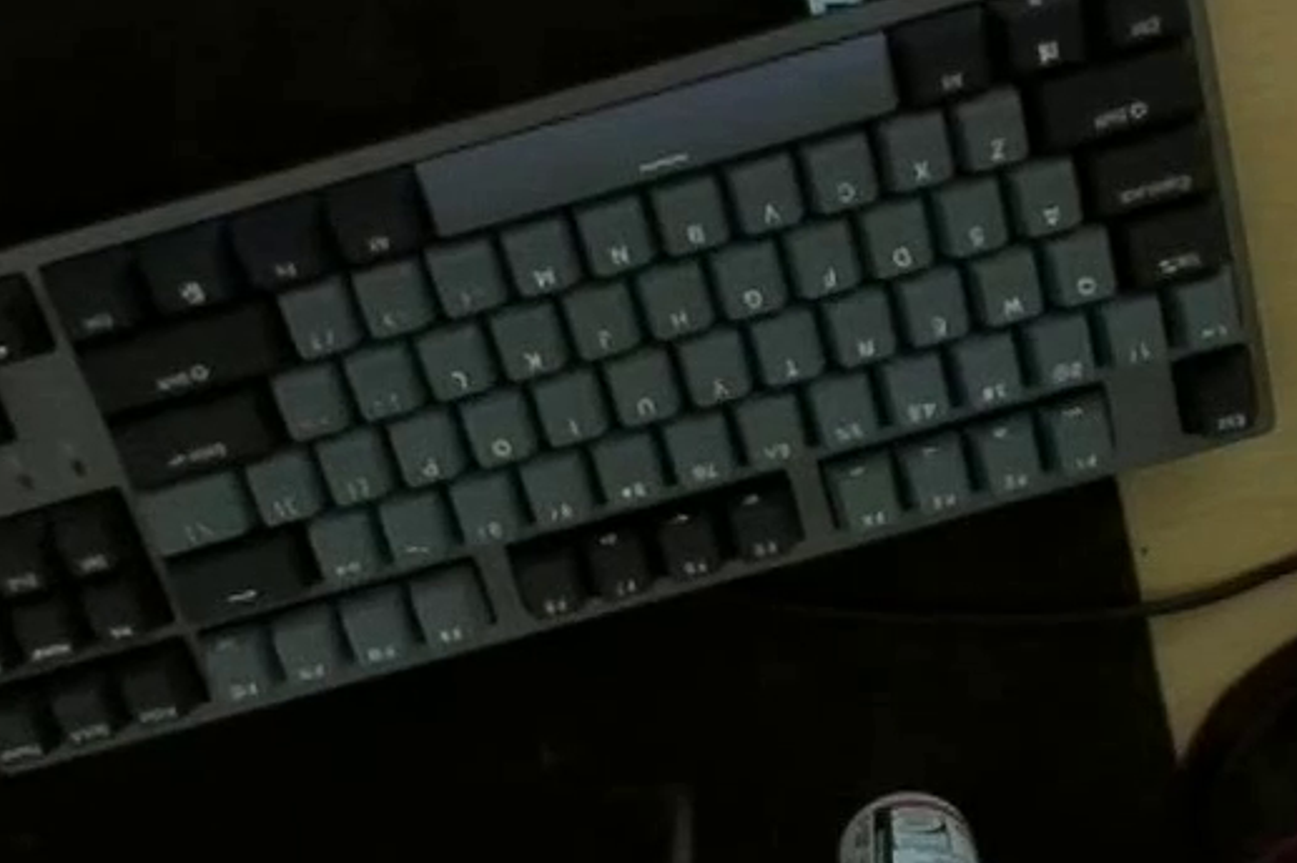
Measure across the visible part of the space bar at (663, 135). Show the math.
True size ≈ 11.6 cm
Endpoints: (429, 201), (888, 72)
Size in pixels = √((888 - 429)² + (201 - 72)²) = 477 px
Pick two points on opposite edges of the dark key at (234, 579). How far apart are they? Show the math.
True size ≈ 3.7 cm
Endpoints: (176, 596), (309, 559)
Size in pixels = √((309 - 176)² + (596 - 559)²) = 138 px
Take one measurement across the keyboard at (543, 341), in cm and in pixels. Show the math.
True size ≈ 12.9 cm
Endpoints: (480, 115), (619, 608)
Size in pixels = √((619 - 480)² + (608 - 115)²) = 512 px
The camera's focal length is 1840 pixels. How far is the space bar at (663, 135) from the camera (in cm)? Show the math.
Depth = focal length × true size / size in pixels = 1840 × 11.6 / 477 = 44.7 cm
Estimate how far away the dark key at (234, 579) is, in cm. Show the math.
Depth = focal length × true size / size in pixels = 1840 × 3.7 / 138 = 49.3 cm
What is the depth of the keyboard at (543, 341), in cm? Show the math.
Depth = focal length × true size / size in pixels = 1840 × 12.9 / 512 = 46.4 cm
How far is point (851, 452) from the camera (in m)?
0.488
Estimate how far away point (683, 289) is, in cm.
46.2
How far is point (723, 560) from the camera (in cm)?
48.8
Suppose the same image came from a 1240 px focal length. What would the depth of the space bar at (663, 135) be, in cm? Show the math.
Depth = focal length × true size / size in pixels = 1240 × 11.6 / 477 = 30.2 cm
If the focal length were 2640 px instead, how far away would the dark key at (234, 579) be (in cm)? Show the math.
Depth = focal length × true size / size in pixels = 2640 × 3.7 / 138 = 70.8 cm
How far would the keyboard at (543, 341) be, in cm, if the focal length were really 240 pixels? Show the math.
Depth = focal length × true size / size in pixels = 240 × 12.9 / 512 = 6.0 cm
